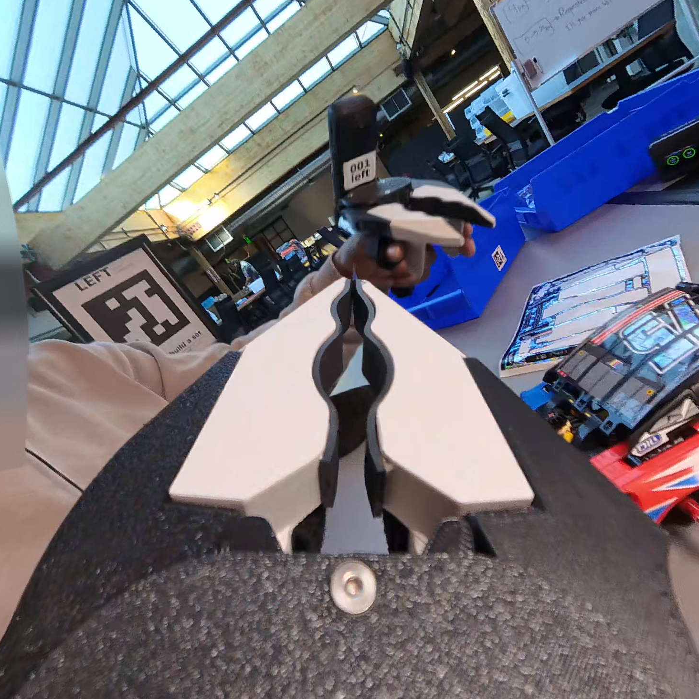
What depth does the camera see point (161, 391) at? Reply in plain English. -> The depth of point (161, 391) is 47.1 cm.
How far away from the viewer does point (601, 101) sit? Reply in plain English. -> Point (601, 101) appears at a camera distance of 339.2 cm.
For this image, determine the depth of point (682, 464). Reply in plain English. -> From the lens, point (682, 464) is about 16.9 cm away.
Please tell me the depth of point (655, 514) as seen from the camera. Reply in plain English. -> From the lens, point (655, 514) is about 16.9 cm away.
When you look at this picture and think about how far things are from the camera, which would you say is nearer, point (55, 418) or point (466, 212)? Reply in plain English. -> Comparing how far point (55, 418) and point (466, 212) are from the camera, the nearer is point (466, 212).
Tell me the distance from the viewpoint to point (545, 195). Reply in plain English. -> Seen from the camera, point (545, 195) lies at a depth of 59.2 cm.
